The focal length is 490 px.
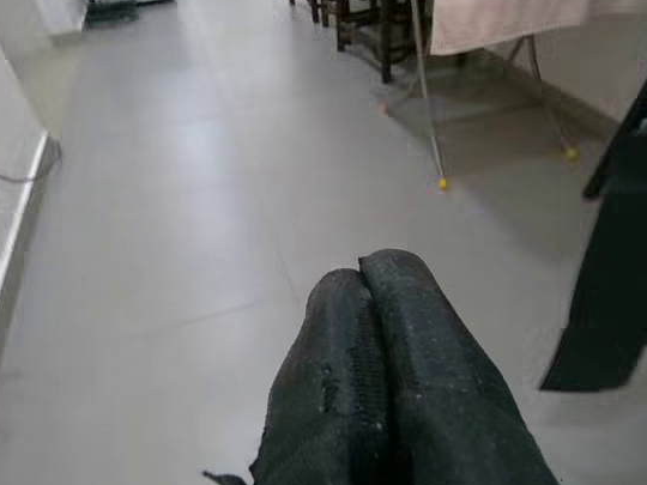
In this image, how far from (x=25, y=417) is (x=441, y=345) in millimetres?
1088

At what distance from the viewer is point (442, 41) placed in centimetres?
92.1

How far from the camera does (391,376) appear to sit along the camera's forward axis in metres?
0.066

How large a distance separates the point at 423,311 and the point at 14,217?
1.455 meters

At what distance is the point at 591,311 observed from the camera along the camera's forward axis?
1.837 ft

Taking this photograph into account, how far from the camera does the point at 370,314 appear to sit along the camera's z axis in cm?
7.6

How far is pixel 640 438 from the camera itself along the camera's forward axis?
0.807m

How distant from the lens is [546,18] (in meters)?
0.950

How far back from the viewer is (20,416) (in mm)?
936

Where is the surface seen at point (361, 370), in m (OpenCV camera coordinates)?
(0.005, 0.017, 0.065)

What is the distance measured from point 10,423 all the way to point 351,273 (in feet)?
3.533

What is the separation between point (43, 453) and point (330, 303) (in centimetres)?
101.5

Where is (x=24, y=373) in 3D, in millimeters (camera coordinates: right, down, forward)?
(-605, 264, 1002)

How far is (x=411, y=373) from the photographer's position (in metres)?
0.064

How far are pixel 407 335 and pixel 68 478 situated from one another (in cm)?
97.9

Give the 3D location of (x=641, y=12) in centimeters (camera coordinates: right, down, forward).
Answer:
(68.0, -49.2, 100.8)

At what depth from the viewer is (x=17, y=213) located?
1.290 m
